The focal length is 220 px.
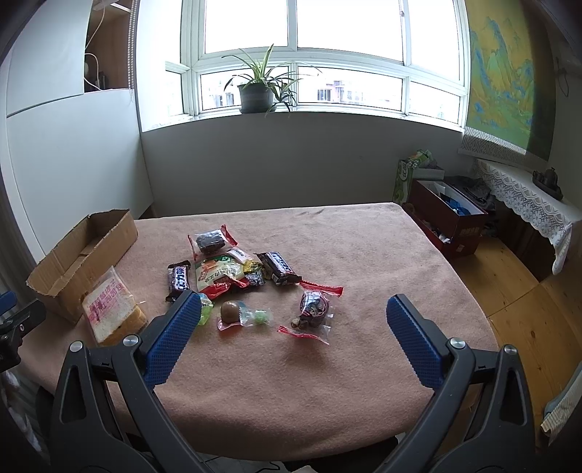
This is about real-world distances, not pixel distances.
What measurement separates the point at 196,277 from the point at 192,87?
150.3cm

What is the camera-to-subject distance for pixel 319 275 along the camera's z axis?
0.318m

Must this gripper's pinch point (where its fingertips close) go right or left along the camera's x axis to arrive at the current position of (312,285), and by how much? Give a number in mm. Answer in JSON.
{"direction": "right", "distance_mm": 24}

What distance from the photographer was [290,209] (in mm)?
485

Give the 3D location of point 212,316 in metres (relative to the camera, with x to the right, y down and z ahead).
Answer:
(-0.099, 0.108, 0.251)

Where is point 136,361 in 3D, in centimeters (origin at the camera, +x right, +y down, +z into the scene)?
(-5.4, 4.6, 5.3)

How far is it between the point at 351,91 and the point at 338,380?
172.1 centimetres

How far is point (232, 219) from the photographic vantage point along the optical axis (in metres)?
0.454

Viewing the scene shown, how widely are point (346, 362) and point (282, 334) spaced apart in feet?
0.257

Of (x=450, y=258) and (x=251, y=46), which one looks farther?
(x=251, y=46)

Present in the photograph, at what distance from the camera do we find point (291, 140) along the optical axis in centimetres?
82.2

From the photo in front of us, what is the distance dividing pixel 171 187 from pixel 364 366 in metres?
0.958

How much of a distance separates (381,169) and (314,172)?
0.302 metres

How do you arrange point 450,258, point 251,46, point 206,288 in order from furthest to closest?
point 251,46, point 450,258, point 206,288

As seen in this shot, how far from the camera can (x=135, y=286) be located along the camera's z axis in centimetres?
28.9

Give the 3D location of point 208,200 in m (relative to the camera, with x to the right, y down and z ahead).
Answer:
(-0.360, -0.125, 0.915)

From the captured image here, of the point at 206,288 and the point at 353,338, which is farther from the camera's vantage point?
the point at 206,288

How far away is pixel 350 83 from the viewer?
135.2 cm

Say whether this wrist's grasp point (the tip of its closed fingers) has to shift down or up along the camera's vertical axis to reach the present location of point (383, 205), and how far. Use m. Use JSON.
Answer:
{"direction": "up", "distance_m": 0.094}

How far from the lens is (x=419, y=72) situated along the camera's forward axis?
4.076 ft

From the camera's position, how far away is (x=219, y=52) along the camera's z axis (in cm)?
112.2

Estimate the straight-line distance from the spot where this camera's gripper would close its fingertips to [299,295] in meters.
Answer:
0.162

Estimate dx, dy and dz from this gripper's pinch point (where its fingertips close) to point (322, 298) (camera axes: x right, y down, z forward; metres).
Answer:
(0.033, 0.042, 0.115)

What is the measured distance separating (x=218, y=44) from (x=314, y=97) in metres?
0.819

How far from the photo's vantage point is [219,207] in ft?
3.075

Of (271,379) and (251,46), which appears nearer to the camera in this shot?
(271,379)

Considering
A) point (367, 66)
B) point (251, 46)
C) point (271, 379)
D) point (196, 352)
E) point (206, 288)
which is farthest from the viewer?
point (367, 66)
